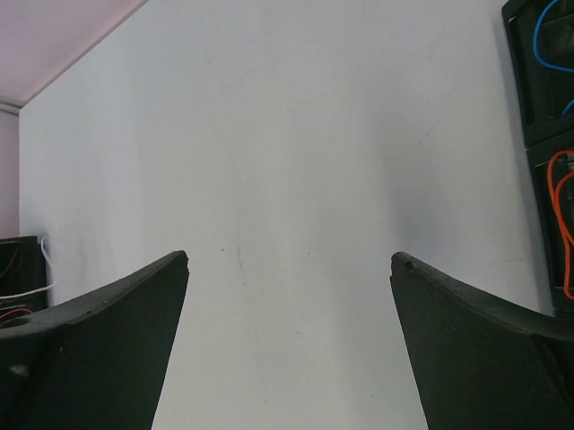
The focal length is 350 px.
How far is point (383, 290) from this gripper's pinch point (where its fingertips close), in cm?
22.0

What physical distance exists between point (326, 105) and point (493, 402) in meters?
0.36

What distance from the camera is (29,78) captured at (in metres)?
0.77

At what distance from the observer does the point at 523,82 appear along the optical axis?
10.51 inches

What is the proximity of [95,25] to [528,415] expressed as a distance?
829 mm

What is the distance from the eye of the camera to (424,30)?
1.119 feet

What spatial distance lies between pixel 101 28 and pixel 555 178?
761 mm

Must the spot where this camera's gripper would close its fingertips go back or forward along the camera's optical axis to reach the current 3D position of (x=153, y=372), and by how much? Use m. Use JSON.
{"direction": "back", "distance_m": 0.037}

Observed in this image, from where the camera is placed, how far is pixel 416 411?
31.7 centimetres

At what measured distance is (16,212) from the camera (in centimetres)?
80.7

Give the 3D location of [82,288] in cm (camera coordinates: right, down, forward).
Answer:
(-36.9, 12.7, 61.6)

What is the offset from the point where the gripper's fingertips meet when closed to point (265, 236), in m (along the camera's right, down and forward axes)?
(-0.029, 0.006, 0.270)

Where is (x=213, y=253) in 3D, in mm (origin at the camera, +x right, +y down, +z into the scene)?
(-101, 47, 460)

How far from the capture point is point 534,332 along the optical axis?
6.4cm

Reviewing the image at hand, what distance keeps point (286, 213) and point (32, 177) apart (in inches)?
26.05

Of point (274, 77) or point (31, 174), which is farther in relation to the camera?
point (31, 174)

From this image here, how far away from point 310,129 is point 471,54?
0.17 metres

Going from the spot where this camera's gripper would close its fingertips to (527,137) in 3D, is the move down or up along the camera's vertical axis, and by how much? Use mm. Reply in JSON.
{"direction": "up", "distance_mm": 77}

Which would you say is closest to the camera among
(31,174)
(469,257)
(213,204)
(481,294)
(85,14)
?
(481,294)

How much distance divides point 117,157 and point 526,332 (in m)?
0.64

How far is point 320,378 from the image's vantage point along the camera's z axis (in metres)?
0.37

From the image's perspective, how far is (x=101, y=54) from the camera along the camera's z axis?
2.132ft

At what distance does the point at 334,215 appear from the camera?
0.38 meters

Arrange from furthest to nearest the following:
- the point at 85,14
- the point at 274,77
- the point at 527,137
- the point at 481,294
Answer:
the point at 85,14 → the point at 274,77 → the point at 527,137 → the point at 481,294

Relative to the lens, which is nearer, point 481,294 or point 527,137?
point 481,294

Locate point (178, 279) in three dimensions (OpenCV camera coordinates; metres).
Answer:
(-0.044, 0.025, 0.138)

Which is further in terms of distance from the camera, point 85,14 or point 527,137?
point 85,14
